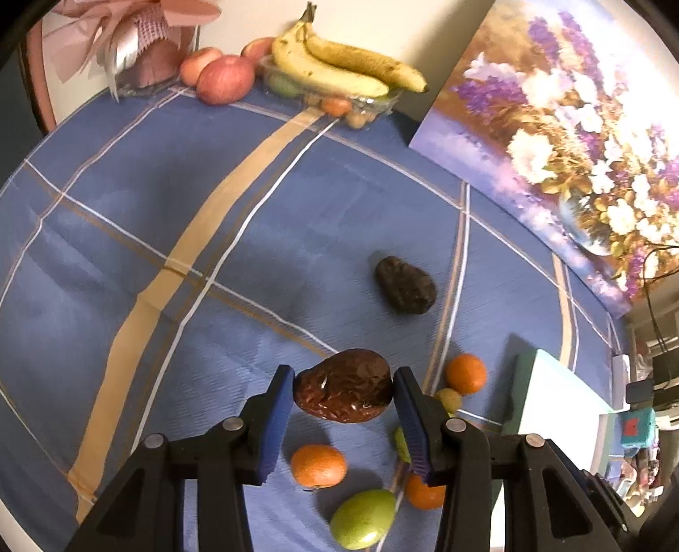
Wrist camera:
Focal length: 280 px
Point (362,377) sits 10.5 cm from the camera.
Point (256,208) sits 22.5 cm from the camera.
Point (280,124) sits 28.7 cm from the camera.
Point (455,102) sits 27.0 cm from the camera.
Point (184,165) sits 22.7 cm from the camera.
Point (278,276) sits 20.5 cm from the camera.
